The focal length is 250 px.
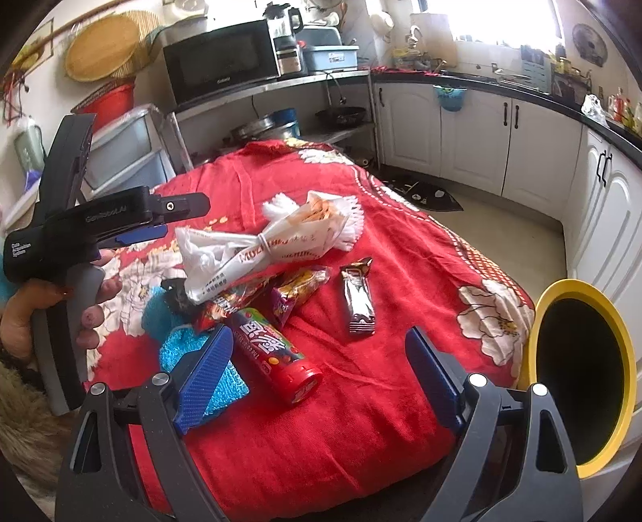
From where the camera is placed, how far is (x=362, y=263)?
235mm

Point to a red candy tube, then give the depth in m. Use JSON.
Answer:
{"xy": [277, 357], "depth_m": 0.162}

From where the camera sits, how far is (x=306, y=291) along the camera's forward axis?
218mm

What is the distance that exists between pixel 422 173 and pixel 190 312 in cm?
157.8

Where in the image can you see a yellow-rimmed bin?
(582, 378)

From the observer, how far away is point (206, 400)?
8.0 cm

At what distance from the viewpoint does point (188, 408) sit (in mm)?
65

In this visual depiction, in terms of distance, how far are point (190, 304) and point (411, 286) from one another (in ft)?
0.674

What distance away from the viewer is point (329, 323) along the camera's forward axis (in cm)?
20.4

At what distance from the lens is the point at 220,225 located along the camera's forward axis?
0.359 metres

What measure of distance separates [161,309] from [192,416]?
0.172 meters

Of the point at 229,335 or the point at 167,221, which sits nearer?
the point at 229,335

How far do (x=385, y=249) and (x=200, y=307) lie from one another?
0.200 meters

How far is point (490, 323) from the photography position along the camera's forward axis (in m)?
0.173

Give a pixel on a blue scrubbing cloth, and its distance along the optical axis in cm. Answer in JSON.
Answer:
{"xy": [175, 345], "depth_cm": 17.7}

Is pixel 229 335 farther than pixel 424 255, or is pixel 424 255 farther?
pixel 424 255

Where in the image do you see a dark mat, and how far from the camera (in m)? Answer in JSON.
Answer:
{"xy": [425, 193], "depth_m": 1.370}

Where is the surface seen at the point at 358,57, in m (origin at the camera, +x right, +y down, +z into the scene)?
(0.254, -1.316, 1.141)

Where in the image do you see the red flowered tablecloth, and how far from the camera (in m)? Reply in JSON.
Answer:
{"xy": [361, 402], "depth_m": 0.150}

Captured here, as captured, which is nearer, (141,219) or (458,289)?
(141,219)

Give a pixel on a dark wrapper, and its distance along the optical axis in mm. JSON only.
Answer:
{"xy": [358, 299], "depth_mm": 209}

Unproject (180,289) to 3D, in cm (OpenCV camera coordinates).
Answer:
(-13.0, 2.4, 20.6)

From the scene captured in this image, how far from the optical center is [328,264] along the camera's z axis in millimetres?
261
